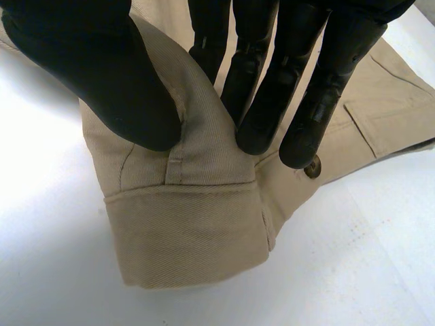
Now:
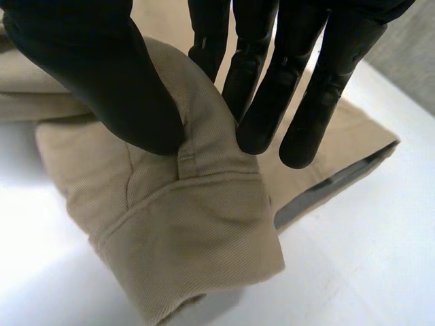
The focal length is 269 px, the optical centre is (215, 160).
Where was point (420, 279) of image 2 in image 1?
out of view
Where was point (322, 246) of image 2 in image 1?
[354, 195]
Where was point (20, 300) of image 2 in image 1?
[80, 183]
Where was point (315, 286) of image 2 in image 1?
[342, 227]
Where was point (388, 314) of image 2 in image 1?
[408, 265]
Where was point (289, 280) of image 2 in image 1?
[318, 216]
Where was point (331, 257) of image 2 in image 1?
[361, 205]
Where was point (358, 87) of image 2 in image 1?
[419, 50]
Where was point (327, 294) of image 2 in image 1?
[353, 236]
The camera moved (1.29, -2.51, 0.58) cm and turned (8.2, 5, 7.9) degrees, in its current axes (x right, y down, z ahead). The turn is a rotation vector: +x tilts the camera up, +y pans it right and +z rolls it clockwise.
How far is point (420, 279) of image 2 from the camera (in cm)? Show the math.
In image 1: out of view, so can't triangulate
Depth by eye ≈ 23.4 cm
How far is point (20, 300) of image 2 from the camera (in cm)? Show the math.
In image 1: (80, 183)
Lens distortion: small
With the camera's turn undone = (80, 183) rotated by (-8.2, -5, -7.9) degrees = (52, 246)
Parallax in y = 246 - 300 = -54 px
Pixels from centre = 246 - 160 = 86 px
Depth = (focal length × move down - pixels from centre × move ahead) / parallax = (269 × (-2.51) - 86 × 0.58) / (-54) = (-675.19 - 49.88) / (-54) = -725.07 / (-54) = 13.4 cm
